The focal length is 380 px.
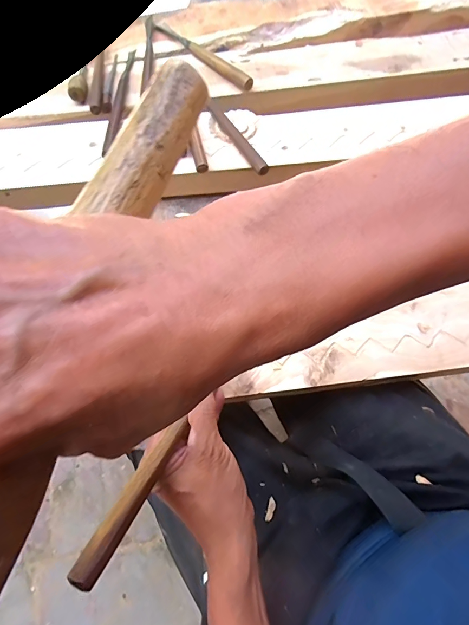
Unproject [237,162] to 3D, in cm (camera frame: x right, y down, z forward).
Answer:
(0.4, -21.4, 53.6)

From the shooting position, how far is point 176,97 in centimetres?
17.0

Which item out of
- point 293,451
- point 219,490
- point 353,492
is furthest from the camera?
point 293,451

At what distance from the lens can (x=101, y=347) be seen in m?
0.115

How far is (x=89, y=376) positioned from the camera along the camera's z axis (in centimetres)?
11.4

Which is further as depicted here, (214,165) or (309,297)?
(214,165)

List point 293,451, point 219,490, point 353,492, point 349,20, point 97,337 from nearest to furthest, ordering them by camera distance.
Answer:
point 97,337 < point 219,490 < point 353,492 < point 293,451 < point 349,20

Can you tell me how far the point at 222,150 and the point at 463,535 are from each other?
0.516 meters

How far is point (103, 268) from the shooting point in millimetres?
121

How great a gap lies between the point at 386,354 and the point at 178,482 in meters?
0.264

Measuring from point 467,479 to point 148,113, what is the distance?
1.434ft

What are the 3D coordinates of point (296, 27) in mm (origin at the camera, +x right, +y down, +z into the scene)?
(114, -525, 695)

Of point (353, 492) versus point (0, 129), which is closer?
point (353, 492)

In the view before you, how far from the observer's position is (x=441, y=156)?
0.137m

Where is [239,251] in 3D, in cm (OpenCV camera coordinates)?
(0.2, -2.0, 12.6)

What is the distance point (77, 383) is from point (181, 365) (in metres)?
0.032

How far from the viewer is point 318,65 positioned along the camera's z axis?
62.6 centimetres

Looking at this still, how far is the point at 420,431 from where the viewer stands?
0.418 m

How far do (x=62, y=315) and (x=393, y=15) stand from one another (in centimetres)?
89.8

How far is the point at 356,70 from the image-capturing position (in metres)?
0.629

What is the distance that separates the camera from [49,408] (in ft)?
0.365

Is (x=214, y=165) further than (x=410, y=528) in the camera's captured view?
Yes

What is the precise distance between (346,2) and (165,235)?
0.832 metres
